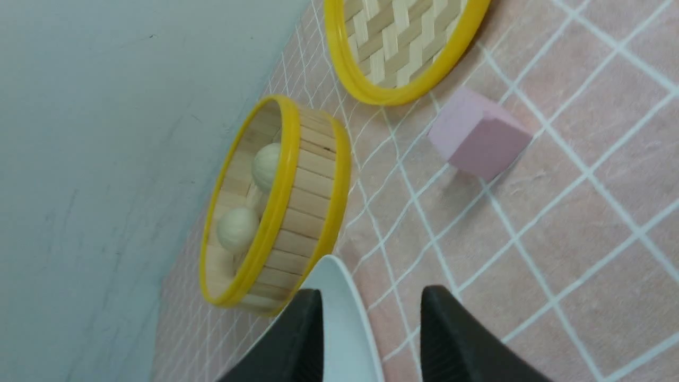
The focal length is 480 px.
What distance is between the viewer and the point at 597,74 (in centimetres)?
23.3

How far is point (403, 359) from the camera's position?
0.295 meters

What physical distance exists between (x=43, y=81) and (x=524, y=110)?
0.776m

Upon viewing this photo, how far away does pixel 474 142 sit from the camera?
25.0 centimetres

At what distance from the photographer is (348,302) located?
345mm

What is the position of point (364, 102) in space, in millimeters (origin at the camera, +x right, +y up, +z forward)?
(12, 82, 407)

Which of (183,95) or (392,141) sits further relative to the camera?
(183,95)

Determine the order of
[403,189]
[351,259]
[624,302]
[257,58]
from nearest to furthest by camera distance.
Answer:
[624,302] < [403,189] < [351,259] < [257,58]

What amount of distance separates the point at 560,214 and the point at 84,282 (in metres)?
1.074

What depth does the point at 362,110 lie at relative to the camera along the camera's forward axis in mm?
445

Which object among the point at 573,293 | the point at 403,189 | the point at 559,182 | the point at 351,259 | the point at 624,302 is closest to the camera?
the point at 624,302

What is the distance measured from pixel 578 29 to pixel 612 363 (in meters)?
0.166

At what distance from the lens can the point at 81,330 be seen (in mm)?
1128

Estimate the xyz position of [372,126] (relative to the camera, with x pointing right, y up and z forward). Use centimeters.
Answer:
(2.0, 6.4, 41.8)

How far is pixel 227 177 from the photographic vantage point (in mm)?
580

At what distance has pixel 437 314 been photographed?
9.8 cm

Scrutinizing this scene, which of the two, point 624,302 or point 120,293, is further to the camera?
point 120,293

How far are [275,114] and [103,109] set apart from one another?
0.447 m

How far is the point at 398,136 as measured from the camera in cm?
37.4

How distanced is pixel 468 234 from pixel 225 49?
2.042ft

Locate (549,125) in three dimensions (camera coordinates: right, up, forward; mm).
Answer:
(103, 38, 249)

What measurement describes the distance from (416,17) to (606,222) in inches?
9.66

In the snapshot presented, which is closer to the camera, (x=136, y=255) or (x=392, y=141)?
(x=392, y=141)
